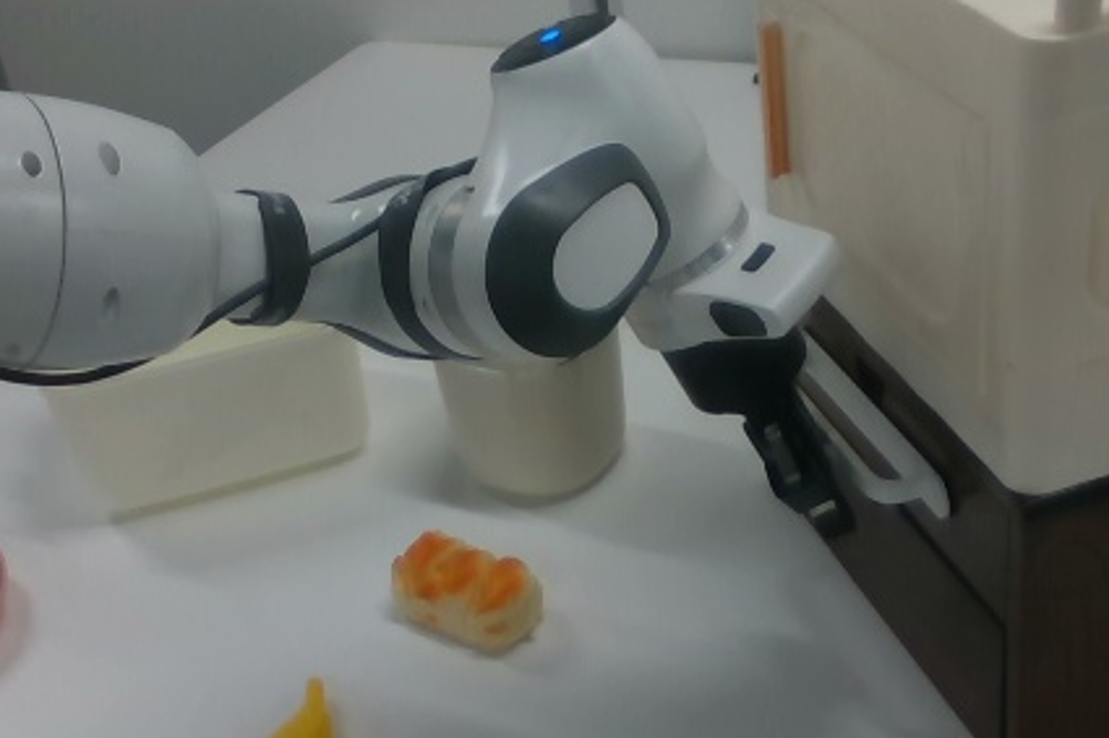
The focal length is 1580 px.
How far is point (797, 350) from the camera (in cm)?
87.6
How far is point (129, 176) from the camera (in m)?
0.599
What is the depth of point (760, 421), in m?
0.877
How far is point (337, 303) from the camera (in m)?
0.813
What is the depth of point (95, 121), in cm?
60.7
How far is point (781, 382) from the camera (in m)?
0.870
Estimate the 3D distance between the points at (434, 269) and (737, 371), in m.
0.188
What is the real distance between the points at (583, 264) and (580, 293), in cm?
1.4
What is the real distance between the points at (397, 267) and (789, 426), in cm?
24.0
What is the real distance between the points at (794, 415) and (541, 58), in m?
0.261
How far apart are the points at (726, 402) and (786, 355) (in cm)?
4.2
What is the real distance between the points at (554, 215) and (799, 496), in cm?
24.4
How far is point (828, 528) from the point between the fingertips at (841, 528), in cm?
2.2
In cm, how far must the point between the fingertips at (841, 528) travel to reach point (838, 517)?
2.4
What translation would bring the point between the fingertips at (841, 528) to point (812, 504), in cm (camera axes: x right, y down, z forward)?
-2.6, -1.7, -4.9
